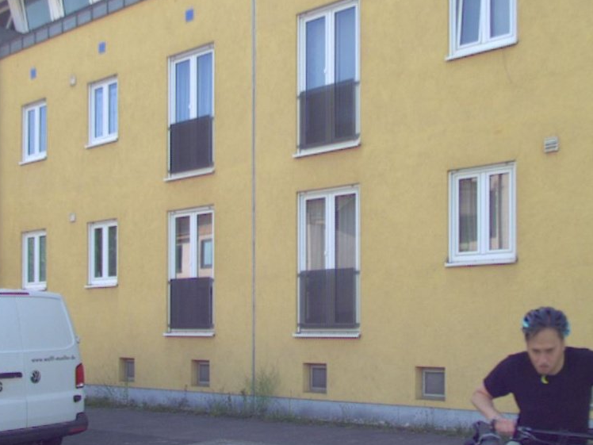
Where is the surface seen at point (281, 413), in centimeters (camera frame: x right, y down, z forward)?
(-24, 286, 1197)

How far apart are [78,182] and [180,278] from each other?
334 centimetres

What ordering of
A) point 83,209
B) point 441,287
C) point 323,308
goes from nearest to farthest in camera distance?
1. point 441,287
2. point 323,308
3. point 83,209

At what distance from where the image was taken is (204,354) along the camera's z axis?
44.6 ft

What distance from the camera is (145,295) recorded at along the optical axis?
48.0 feet

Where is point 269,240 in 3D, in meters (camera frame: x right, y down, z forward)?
(-0.45, 0.29, 12.96)

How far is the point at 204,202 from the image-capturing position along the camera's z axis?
13.9m

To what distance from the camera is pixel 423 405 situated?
1100cm

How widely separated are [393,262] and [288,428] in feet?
9.05

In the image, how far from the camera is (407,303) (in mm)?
11283

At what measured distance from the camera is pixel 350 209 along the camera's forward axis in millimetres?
12530

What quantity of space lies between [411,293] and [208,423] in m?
3.56

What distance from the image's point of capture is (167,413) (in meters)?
13.2

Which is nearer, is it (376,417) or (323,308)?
(376,417)

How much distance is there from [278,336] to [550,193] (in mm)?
4702

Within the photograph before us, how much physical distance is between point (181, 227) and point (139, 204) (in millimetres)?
971

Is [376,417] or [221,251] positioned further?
[221,251]

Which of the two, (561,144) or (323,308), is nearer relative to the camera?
(561,144)

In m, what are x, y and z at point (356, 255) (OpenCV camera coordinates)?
(0.93, 0.50, 12.50)

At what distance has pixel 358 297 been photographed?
11.9 m

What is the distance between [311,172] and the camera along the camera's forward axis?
41.2ft

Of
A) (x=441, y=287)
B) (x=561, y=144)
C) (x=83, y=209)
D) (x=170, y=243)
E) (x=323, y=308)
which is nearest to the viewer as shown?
(x=561, y=144)

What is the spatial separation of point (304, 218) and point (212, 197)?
6.39ft
